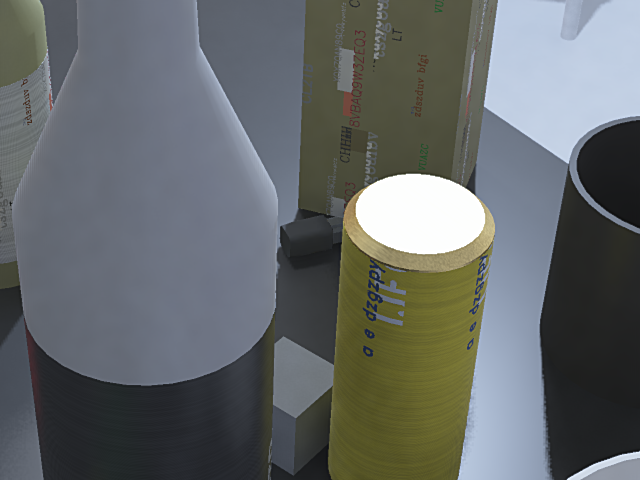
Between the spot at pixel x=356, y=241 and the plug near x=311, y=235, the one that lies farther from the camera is the plug near x=311, y=235.
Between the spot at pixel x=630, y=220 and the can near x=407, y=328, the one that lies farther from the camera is the spot at pixel x=630, y=220.
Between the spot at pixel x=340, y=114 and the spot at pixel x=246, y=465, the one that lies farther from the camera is the spot at pixel x=340, y=114.
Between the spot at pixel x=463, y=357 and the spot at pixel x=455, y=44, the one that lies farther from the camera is the spot at pixel x=455, y=44.
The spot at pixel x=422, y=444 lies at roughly 535 mm from the camera.
